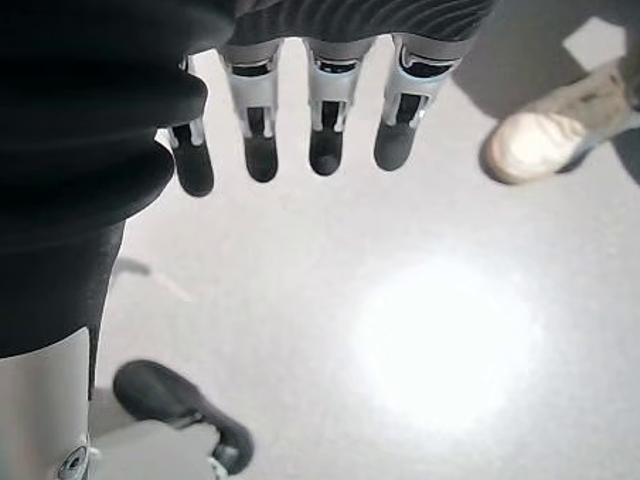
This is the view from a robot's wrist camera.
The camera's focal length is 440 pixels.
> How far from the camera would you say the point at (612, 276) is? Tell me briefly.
The camera is 58.6 centimetres from the point at (612, 276).
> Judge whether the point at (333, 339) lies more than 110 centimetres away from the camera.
no
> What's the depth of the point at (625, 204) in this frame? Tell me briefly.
Close to 60.6 centimetres.
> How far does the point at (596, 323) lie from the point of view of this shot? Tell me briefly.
Maybe 57.3 centimetres.
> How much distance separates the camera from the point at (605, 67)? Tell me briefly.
Roughly 55.1 centimetres from the viewpoint.
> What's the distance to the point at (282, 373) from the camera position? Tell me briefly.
Somewhere near 54.0 centimetres.
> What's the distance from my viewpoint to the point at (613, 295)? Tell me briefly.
58.1 centimetres or so.
